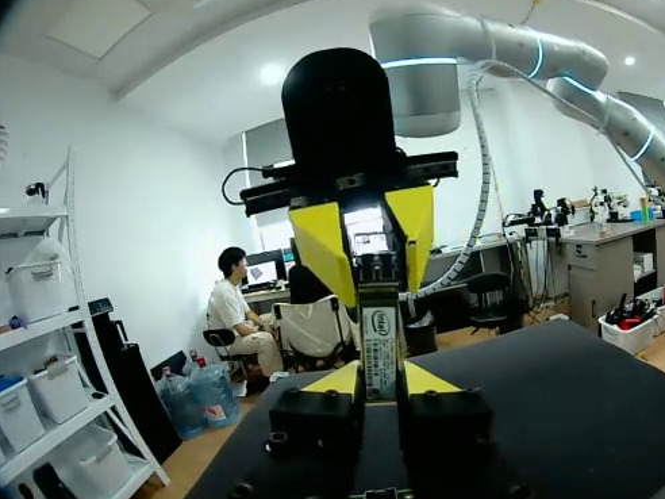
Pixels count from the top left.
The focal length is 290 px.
Can you see whether point column 188, row 215 or point column 199, row 442 is farther from the camera?
Point column 188, row 215.
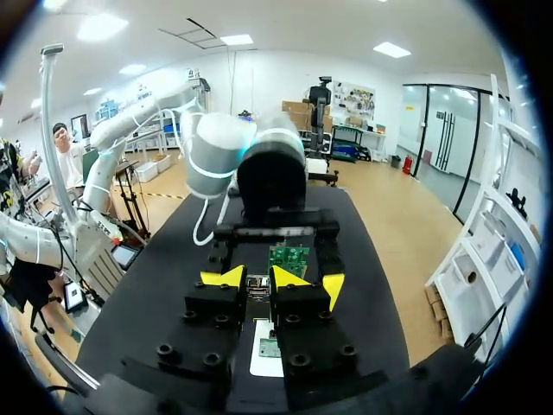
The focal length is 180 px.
Can you see whether point column 359, row 181 or point column 261, row 79 is farther from the camera?
Point column 261, row 79.
